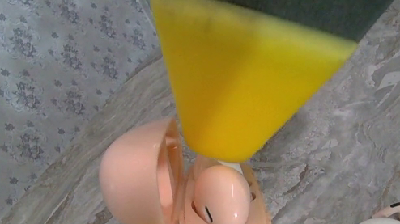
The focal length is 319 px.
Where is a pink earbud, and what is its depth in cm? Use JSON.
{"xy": [218, 196], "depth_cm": 6.6}
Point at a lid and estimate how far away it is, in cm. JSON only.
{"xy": [137, 178], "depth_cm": 6.5}
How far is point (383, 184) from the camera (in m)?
0.259
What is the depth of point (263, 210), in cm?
7.0
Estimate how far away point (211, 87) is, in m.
0.061
